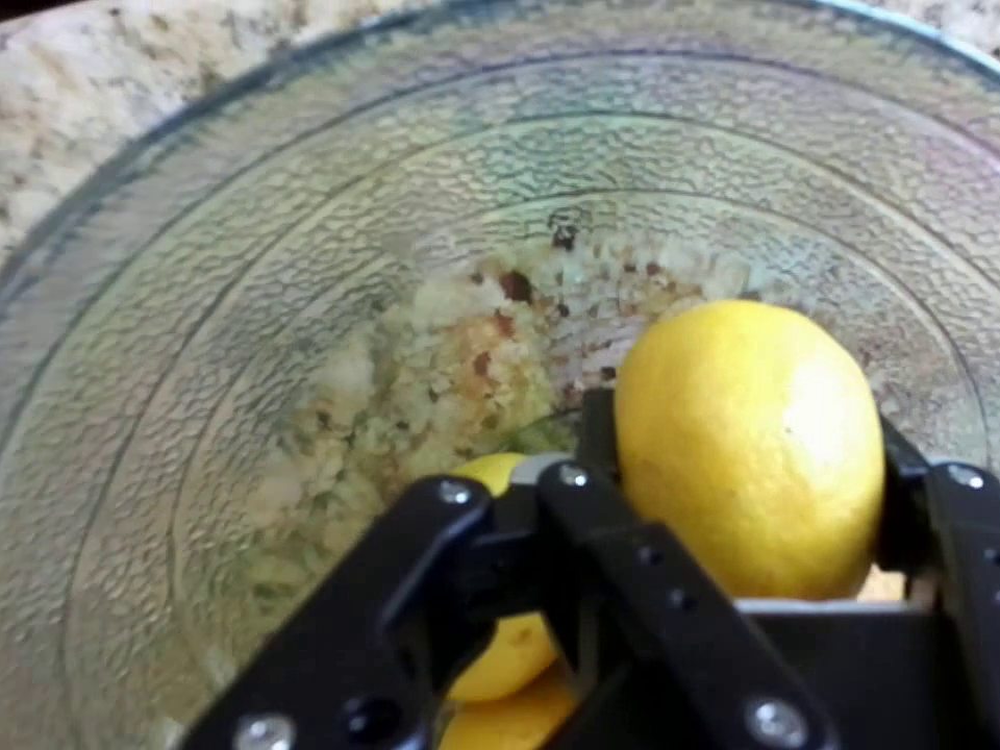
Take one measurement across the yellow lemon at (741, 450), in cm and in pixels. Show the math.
Actual size ≈ 4.8 cm
Opposite edges: (618, 450), (883, 450)
Size in the image = 883 − 618 = 265 px
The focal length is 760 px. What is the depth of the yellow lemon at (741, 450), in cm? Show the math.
Distance from the camera = focal length × actual size ÷ size in the image = 760 × 4.8 ÷ 265 = 13.8 cm
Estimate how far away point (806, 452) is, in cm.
12.8
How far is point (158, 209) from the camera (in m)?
0.132
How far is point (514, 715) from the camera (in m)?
0.208
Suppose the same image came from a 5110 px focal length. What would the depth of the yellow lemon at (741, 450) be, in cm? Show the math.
Distance from the camera = focal length × actual size ÷ size in the image = 5110 × 4.8 ÷ 265 = 92.6 cm
